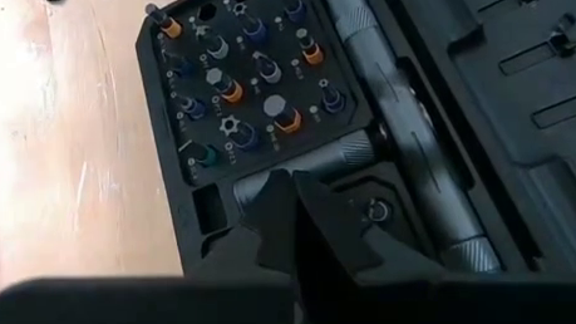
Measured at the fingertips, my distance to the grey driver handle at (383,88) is 44 mm.
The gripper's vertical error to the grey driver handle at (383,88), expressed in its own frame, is 23 mm up.
